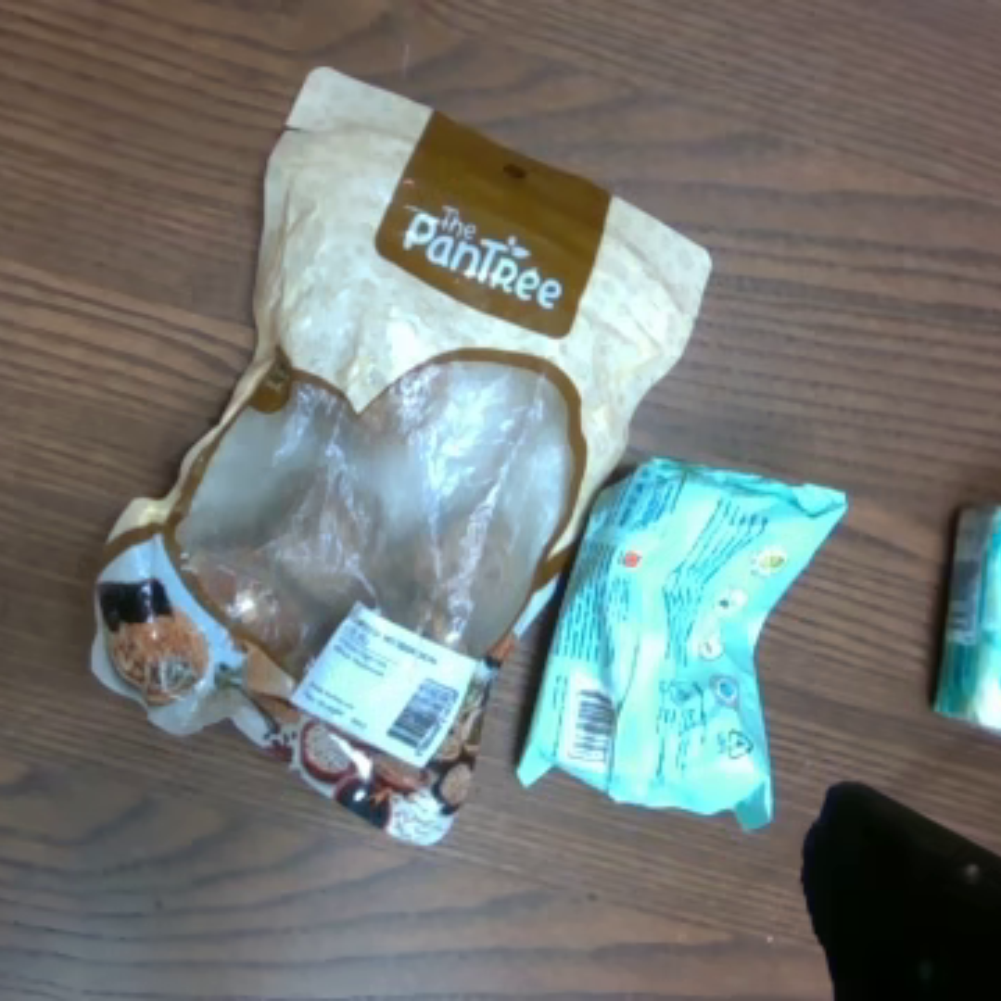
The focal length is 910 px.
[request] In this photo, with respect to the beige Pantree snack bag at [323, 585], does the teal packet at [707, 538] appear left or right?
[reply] right
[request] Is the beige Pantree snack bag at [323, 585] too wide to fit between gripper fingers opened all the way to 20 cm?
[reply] No.
